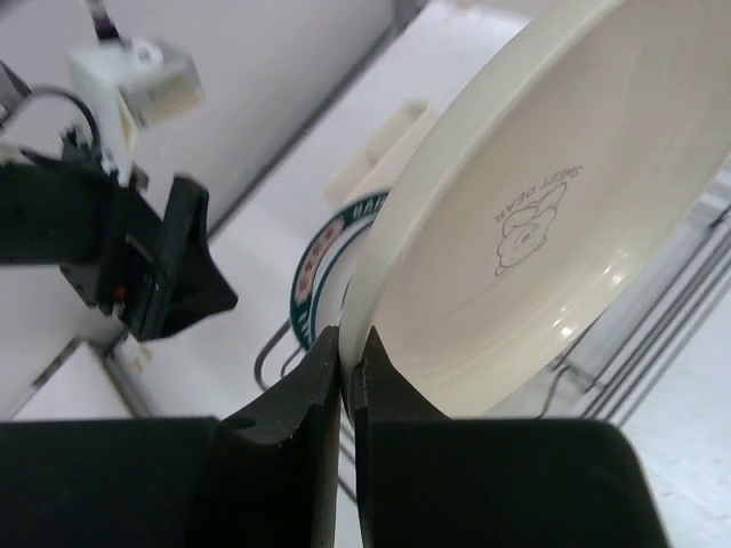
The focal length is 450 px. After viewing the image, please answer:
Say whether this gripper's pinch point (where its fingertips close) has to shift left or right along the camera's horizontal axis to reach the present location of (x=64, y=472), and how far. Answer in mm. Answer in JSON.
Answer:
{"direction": "left", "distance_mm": 16}

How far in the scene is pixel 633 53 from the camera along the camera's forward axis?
14.0 cm

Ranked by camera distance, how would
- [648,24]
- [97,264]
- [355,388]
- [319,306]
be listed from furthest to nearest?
1. [319,306]
2. [97,264]
3. [648,24]
4. [355,388]

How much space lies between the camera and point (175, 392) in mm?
554

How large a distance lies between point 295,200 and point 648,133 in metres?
0.477

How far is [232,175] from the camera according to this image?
2.318 ft

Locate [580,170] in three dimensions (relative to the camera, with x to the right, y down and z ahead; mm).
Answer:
(84, -42, 178)

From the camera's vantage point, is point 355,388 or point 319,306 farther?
point 319,306

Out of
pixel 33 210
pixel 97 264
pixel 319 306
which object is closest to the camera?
pixel 33 210

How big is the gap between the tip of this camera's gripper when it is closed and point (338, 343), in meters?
0.028

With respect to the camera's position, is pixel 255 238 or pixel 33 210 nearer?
pixel 33 210

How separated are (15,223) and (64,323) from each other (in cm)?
50.4

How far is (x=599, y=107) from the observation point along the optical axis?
0.155 meters

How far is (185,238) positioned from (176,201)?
21mm

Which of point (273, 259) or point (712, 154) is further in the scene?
point (273, 259)

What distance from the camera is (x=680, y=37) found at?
0.471 feet

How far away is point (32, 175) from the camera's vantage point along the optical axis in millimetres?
223

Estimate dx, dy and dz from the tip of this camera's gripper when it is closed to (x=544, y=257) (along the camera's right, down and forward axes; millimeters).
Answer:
(85, -28, 56)

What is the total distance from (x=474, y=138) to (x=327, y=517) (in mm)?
75

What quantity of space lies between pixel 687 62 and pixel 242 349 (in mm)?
495

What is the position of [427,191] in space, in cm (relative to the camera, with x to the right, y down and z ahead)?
(1.3, -1.8, 9.6)

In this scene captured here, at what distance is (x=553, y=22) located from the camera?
0.089 meters

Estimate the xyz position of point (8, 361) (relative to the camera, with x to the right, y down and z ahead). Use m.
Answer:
(-0.490, 0.115, 0.609)

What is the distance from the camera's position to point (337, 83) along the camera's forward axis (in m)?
0.677

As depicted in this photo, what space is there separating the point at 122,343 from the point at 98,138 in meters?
0.462

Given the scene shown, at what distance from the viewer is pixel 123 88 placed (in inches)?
8.25

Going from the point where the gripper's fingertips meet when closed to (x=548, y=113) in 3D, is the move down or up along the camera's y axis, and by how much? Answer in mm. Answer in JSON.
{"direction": "up", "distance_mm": 70}
